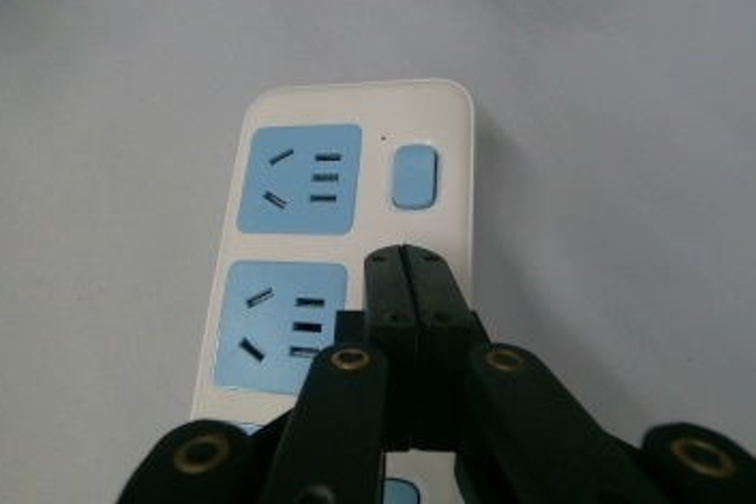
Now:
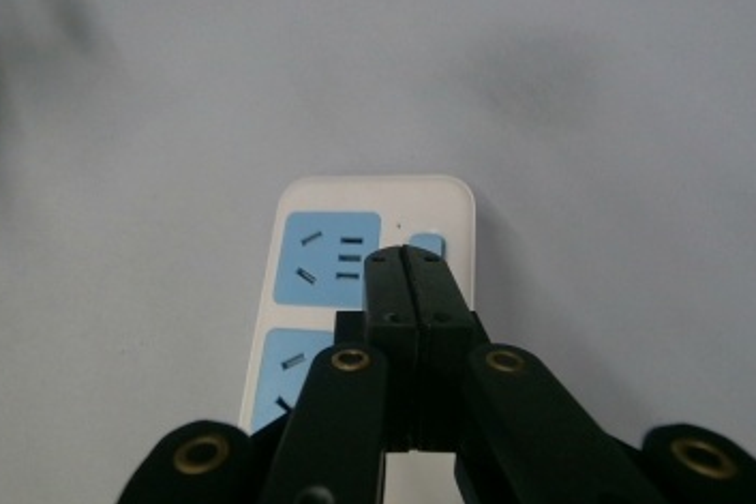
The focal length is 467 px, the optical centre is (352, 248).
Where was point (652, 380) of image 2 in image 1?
[681, 313]
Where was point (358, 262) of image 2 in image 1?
[334, 184]
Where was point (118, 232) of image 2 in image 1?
[73, 169]
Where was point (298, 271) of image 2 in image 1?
[266, 195]
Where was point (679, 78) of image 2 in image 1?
out of view
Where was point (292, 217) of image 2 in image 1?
[259, 134]
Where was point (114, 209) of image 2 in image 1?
[69, 143]
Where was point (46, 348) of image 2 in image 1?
out of view
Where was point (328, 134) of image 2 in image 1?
[306, 48]
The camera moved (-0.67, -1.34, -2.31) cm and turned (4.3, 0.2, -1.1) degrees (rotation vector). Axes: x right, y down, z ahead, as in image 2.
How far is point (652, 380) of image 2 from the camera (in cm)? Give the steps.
In image 1: (681, 313)
Lens distortion: small
Without the rotation = (681, 313) rotated by (-4.3, -0.2, 1.1) degrees = (681, 355)
Parallax in x = 681 - 652 = 29 px
Pixels from centre = 681 - 352 = 329 px
Depth = (focal length * move right - pixels from centre * move ahead) / parallax = (467 * (-0.67) - 329 * (-2.31)) / 29 = (-312.89 - (-759.99)) / 29 = 447.1 / 29 = 15.4 cm
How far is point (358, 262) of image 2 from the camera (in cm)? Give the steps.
In image 1: (334, 184)
Lens distortion: small
Without the rotation = (334, 184) rotated by (-4.3, -0.2, 1.1) degrees = (333, 219)
Parallax in y = 219 - 262 = -43 px
Pixels from centre = 219 - 248 = -29 px
Depth = (focal length * move down - pixels from centre * move ahead) / parallax = (467 * (-1.34) - (-29) * (-2.31)) / (-43) = (-625.78 - 66.99) / (-43) = -692.77 / (-43) = 16.1 cm
